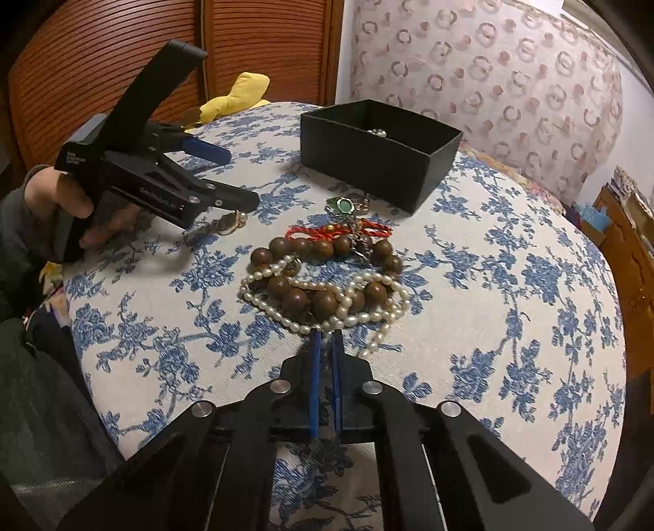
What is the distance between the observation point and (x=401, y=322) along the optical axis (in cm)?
14.0

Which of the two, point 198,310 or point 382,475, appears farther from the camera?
point 198,310

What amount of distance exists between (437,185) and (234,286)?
0.214 m

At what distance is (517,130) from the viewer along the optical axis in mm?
1253

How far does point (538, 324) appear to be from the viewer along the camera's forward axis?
0.138 meters

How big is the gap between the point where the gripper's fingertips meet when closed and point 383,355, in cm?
3.0

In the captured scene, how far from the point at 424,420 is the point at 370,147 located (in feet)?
0.615

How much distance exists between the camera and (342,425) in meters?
0.068

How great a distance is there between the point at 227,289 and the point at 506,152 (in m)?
2.202

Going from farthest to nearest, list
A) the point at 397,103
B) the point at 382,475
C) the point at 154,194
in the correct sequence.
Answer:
the point at 397,103 > the point at 154,194 > the point at 382,475

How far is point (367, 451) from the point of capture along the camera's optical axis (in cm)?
9.6

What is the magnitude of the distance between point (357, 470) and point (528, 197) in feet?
1.230

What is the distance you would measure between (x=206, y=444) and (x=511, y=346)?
0.173m

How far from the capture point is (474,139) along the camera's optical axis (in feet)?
5.082

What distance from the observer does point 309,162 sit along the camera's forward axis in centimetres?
23.6

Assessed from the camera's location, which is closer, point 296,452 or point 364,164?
point 296,452

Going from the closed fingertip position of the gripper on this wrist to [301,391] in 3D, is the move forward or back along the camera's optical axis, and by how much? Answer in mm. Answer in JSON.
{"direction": "back", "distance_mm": 48}

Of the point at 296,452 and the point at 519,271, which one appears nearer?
the point at 296,452

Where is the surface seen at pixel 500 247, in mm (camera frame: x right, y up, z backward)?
(157, 26, -186)

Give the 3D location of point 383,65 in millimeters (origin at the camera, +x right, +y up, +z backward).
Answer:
(487, 1785, -1533)

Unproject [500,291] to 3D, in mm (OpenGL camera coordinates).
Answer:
(131, -11, -156)

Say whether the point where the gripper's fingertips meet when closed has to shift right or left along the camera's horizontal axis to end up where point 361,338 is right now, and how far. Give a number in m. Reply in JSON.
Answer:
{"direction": "right", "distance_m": 0.018}

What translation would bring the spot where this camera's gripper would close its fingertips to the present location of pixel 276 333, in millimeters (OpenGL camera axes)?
(-28, 5, -4)

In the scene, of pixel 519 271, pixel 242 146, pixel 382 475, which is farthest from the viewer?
pixel 242 146

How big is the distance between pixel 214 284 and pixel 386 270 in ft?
0.358

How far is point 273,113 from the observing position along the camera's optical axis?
0.371 meters

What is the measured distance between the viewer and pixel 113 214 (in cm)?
15.4
